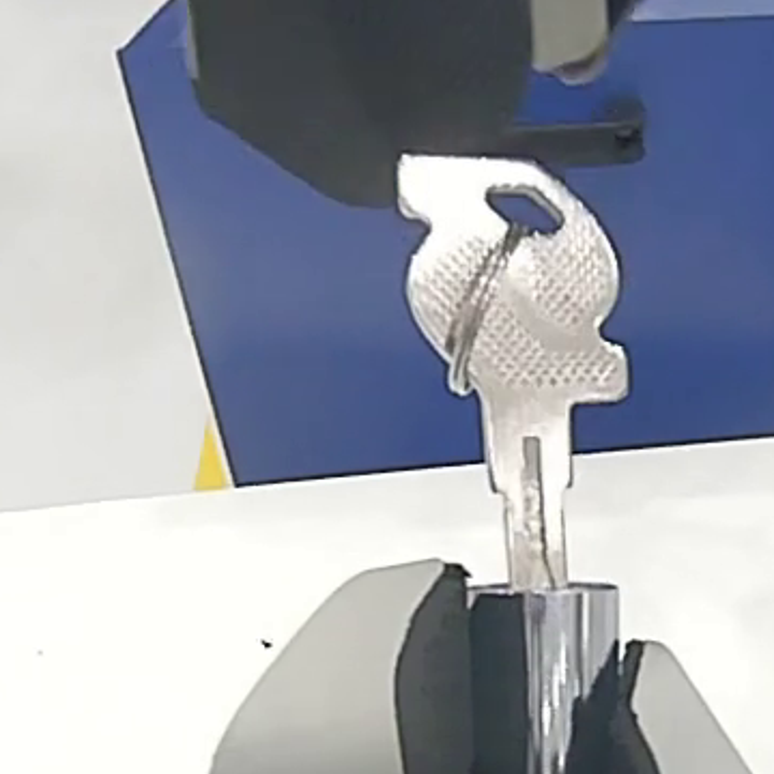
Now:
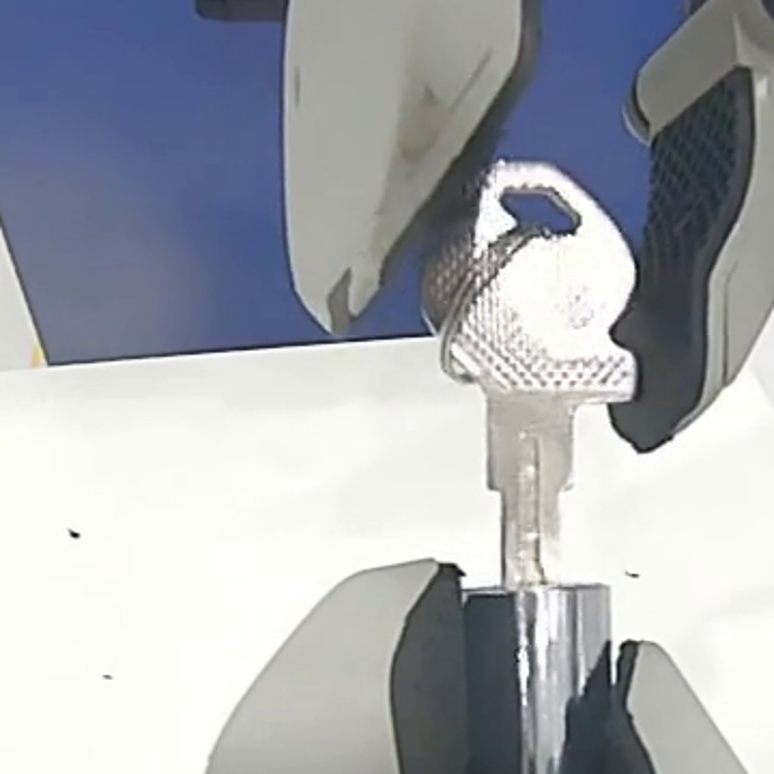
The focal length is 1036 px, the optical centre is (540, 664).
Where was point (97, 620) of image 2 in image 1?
hidden
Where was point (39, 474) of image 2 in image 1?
[234, 586]
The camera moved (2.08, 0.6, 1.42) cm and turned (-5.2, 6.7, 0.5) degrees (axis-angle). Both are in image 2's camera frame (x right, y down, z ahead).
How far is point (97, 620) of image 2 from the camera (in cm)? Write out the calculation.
In image 1: hidden, so can't triangulate
Depth by eye ≈ 43.6 cm
